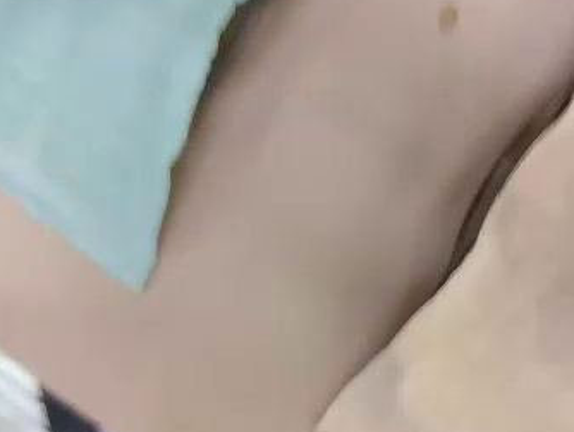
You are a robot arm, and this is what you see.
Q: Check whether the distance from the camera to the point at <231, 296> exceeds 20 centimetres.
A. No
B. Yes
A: B
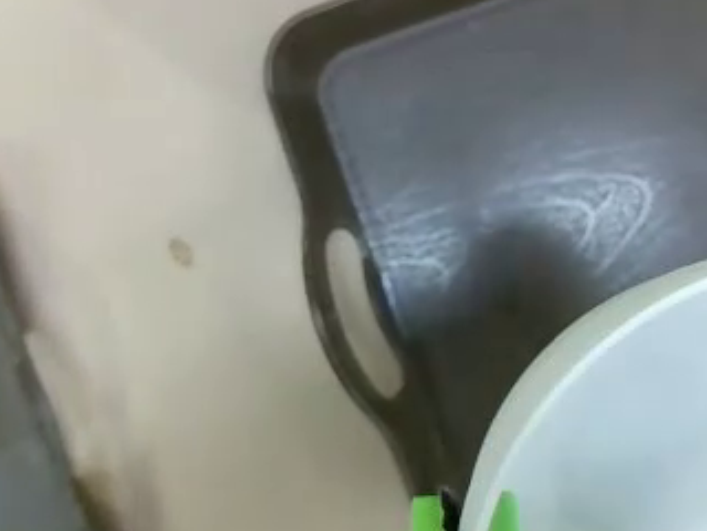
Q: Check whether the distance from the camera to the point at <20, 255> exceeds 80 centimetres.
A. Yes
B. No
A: B
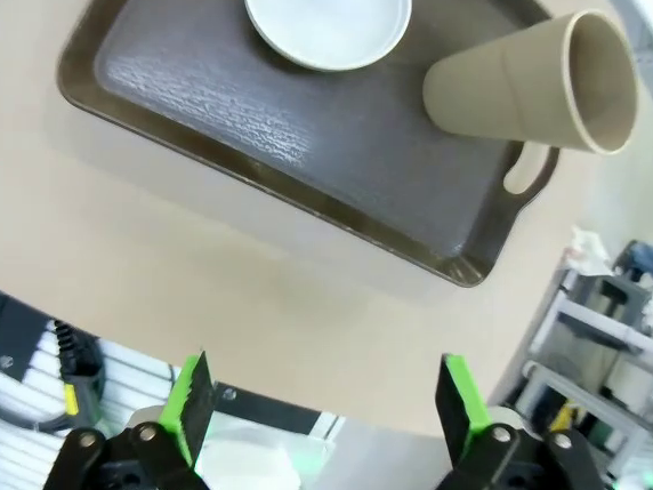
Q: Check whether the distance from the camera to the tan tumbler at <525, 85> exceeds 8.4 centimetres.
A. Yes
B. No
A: A
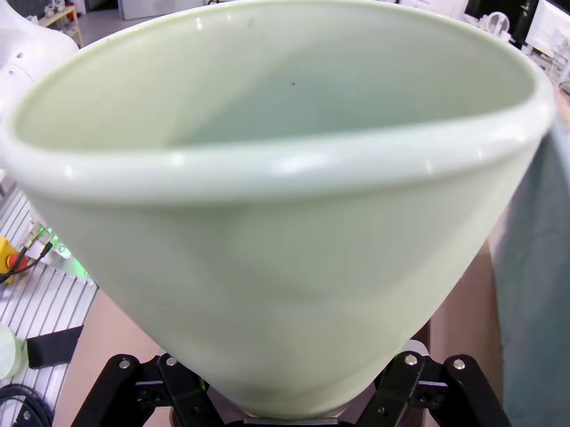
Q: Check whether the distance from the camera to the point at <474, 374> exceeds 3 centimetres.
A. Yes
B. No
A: A
